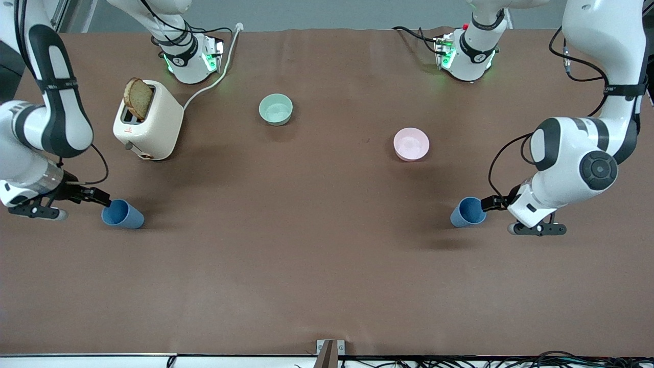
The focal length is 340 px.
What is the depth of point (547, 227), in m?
0.753
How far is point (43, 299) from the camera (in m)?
1.026
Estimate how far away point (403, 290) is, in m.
1.019
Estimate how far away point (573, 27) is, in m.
0.613
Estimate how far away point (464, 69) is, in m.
1.244
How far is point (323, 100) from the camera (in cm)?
125.0
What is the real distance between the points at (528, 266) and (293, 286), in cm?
72.5
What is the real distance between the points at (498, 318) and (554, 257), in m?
0.270
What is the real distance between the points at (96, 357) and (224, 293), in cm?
39.1
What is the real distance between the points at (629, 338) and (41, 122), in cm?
156.1
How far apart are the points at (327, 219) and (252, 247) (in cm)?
25.9
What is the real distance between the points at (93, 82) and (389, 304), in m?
1.368
